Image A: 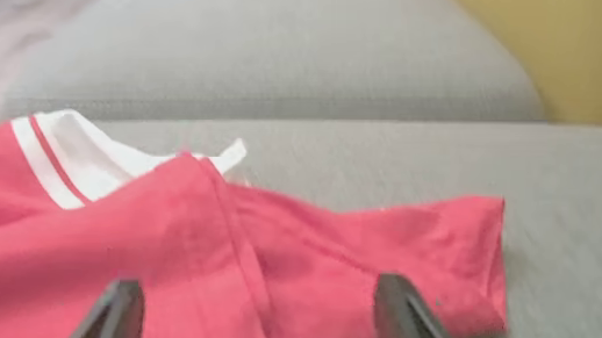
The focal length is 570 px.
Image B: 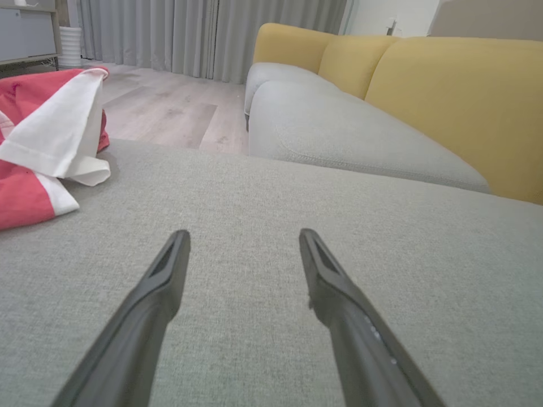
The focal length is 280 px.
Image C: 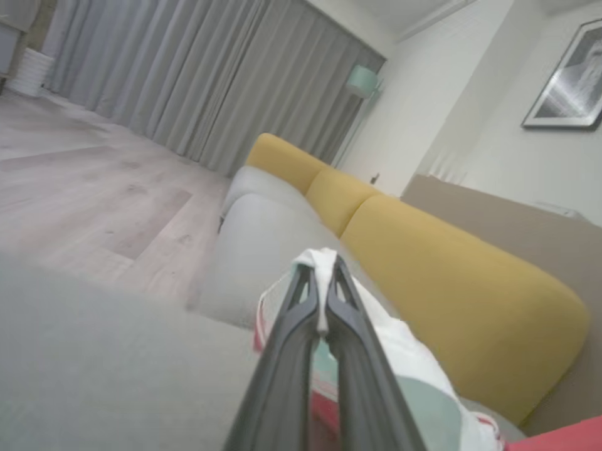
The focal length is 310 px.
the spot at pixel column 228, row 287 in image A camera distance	182 millimetres
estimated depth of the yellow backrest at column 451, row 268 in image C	911 millimetres
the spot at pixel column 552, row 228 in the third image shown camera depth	986 millimetres
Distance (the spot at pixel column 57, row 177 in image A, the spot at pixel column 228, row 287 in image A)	124 millimetres
